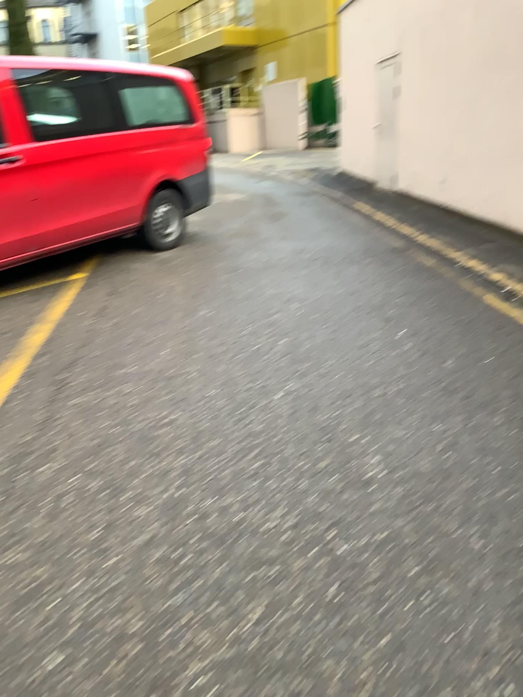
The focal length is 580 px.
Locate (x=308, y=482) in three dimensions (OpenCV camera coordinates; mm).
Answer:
(187, 556, 2277)

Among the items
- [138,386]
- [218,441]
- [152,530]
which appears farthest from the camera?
[138,386]

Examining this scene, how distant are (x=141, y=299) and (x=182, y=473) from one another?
2.59 meters

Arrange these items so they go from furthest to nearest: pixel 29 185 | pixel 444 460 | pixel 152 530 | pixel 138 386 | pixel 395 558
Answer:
1. pixel 29 185
2. pixel 138 386
3. pixel 444 460
4. pixel 152 530
5. pixel 395 558

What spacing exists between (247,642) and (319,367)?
193cm

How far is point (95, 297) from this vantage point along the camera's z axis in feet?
15.6

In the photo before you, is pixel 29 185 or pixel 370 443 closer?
pixel 370 443

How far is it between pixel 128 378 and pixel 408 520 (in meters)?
1.79

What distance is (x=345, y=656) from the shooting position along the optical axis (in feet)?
5.05

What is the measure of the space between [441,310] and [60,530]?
3.20 meters

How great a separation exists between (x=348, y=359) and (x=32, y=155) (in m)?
3.16

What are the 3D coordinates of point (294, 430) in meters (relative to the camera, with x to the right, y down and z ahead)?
(0.16, 0.41, 2.67)

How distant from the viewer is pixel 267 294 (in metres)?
4.80

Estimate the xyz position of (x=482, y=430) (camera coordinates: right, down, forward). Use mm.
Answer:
(975, 393, 2541)

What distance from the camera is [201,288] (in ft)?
16.4

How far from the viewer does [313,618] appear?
65.0 inches

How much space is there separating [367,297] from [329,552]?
3.05 m

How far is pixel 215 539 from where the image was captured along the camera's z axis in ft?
6.49

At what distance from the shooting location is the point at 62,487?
89.4 inches

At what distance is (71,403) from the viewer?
296cm

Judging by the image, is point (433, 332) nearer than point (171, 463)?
No

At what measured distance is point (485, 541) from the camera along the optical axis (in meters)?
1.90

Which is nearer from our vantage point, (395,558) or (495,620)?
(495,620)
